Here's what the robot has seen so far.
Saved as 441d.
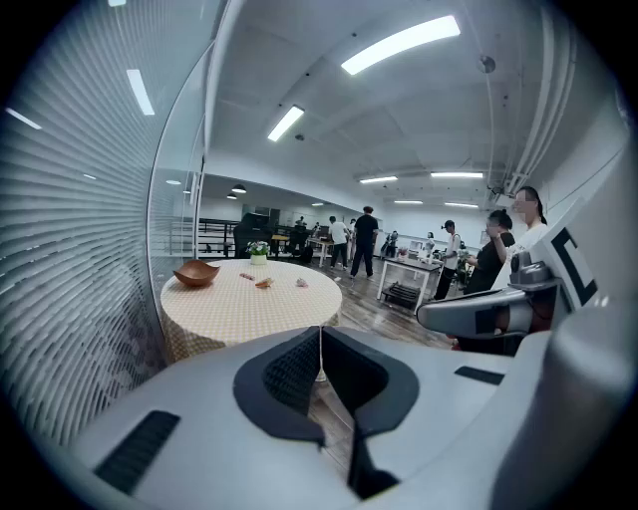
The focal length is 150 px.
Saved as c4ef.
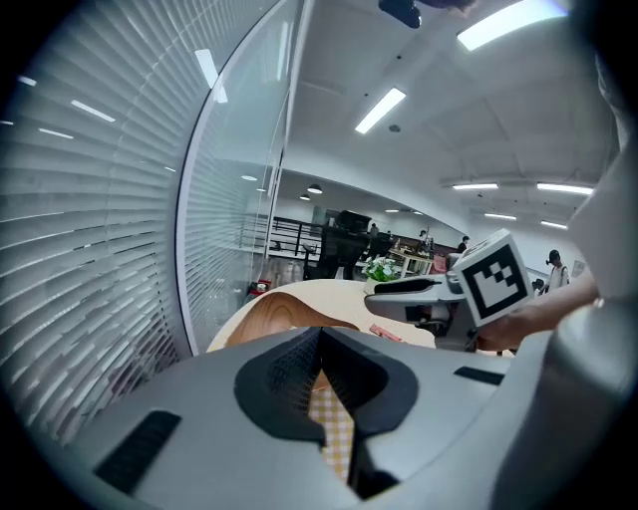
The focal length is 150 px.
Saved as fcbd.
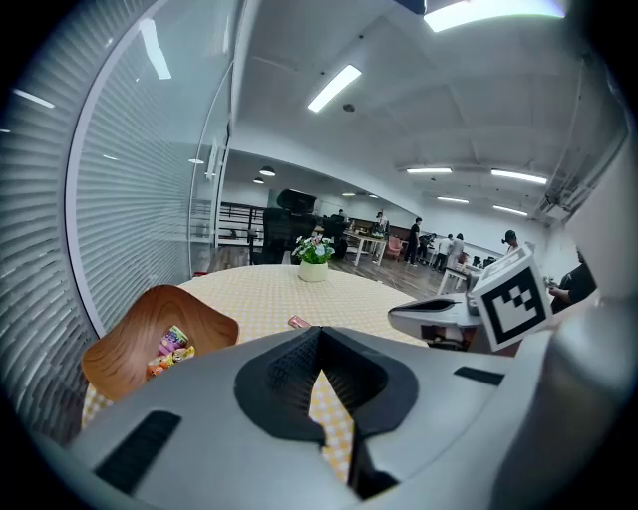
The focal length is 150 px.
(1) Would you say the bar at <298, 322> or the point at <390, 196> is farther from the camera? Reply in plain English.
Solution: Comparing the bar at <298, 322> with the point at <390, 196>, the object at greater depth is the point at <390, 196>.
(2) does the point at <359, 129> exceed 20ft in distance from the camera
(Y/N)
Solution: N.
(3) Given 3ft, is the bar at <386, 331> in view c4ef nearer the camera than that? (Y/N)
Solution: Y.
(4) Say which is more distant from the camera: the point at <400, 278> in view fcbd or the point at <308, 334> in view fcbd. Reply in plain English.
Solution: Between the point at <400, 278> in view fcbd and the point at <308, 334> in view fcbd, the one lying at greater depth is the point at <400, 278> in view fcbd.
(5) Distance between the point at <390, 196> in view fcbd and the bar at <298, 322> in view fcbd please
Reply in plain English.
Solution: distance from the point at <390, 196> in view fcbd to the bar at <298, 322> in view fcbd is roughly 17.2ft
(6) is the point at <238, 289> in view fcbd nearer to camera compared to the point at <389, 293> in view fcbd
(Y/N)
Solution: Y.
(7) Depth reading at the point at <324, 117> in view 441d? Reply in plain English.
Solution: The point at <324, 117> in view 441d lies at roughly 8.8ft from the camera.
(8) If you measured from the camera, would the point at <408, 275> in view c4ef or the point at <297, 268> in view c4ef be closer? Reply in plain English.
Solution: For the point at <408, 275> in view c4ef versus the point at <297, 268> in view c4ef, closer to the camera is the point at <297, 268> in view c4ef.
